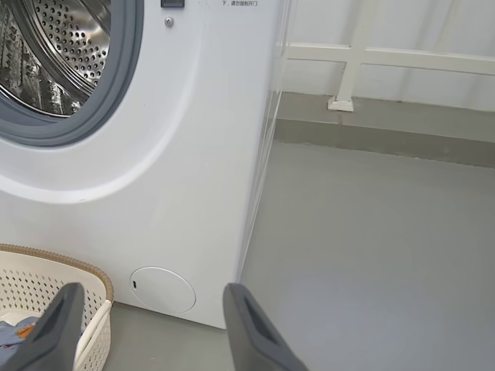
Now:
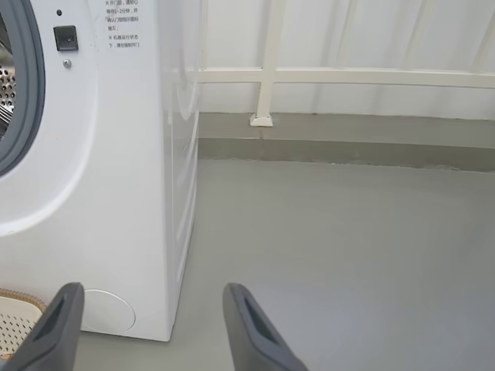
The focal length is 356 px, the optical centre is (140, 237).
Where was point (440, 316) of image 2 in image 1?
out of view
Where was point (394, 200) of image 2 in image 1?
[484, 205]
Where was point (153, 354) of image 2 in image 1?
[209, 340]
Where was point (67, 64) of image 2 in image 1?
[169, 23]
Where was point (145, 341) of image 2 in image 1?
[202, 326]
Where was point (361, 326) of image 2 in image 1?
[439, 338]
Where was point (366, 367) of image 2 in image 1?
out of view
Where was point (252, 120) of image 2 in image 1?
[331, 104]
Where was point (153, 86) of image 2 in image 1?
[264, 52]
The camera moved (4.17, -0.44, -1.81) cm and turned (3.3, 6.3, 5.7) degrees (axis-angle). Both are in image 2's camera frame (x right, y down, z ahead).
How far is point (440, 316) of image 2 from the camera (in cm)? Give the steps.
Match in image 1: out of view, so can't triangulate
Depth by eye ≈ 56.4 cm
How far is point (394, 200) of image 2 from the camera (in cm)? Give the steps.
Match in image 1: (484, 205)
Lens distortion: too large to triangulate
Depth by eye ≈ 83.9 cm
